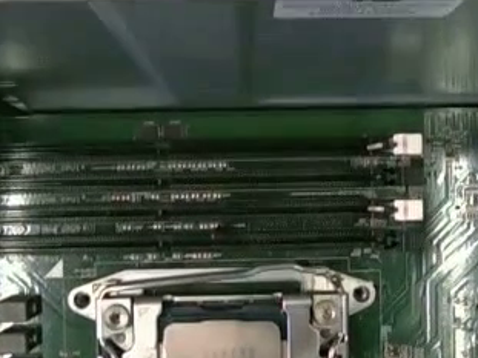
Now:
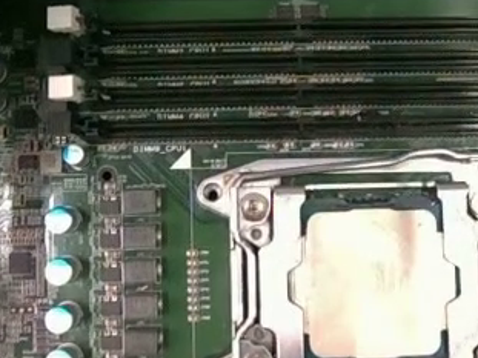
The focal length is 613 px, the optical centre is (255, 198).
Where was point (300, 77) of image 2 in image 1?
[162, 193]
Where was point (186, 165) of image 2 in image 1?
[59, 274]
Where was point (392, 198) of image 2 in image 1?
[243, 307]
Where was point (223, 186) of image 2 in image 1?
[91, 295]
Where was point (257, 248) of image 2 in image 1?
[121, 351]
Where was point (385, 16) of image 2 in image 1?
[242, 135]
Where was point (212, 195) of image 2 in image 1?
[82, 302]
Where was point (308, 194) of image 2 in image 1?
[165, 305]
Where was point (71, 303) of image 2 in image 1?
out of view
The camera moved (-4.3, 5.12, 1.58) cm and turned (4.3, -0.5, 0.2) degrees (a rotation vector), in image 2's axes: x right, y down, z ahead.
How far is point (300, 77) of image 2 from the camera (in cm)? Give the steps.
Match in image 1: (162, 193)
Lens distortion: small
Corrected for the turn = (162, 193) rotated by (-4.3, 0.5, -0.2) degrees = (167, 239)
Shift in y = 239 - 77 = 162 px
Pixels from centre = 239 - 198 = 41 px
Depth = (focal length · move down - pixels from centre · move ahead) / shift = (613 · 5.12 - 41 · 1.58) / 162 = (3138.56 - 64.78) / 162 = 3073.78 / 162 = 19.0 cm
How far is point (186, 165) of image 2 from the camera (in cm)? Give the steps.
Match in image 1: (59, 274)
Lens distortion: small
Corrected for the turn = (59, 274) rotated by (-4.3, 0.5, -0.2) degrees = (63, 322)
Shift in y = 322 - 165 = 157 px
Pixels from centre = 322 - 198 = 124 px
Depth = (focal length · move down - pixels from centre · move ahead) / shift = (613 · 5.12 - 124 · 1.58) / 157 = (3138.56 - 195.92) / 157 = 2942.64 / 157 = 18.7 cm
